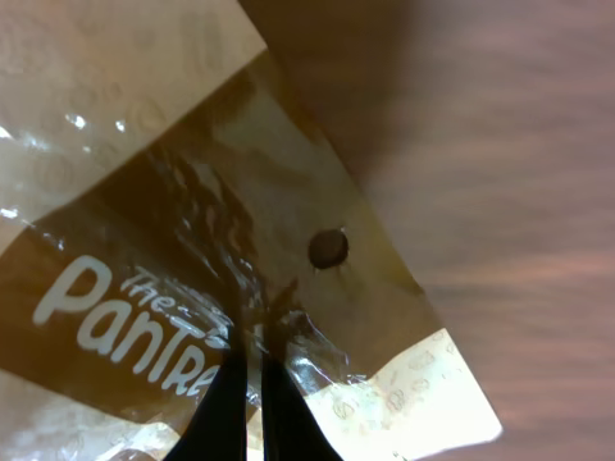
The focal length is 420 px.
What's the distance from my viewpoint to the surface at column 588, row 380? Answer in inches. 4.3 in
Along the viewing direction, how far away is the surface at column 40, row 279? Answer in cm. 7.6 cm
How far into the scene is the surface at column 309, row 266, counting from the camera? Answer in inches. 3.2 in
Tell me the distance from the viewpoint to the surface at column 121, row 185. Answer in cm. 7.1 cm
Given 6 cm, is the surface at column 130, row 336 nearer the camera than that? No
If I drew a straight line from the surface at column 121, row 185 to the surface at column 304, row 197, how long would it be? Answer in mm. 33 mm
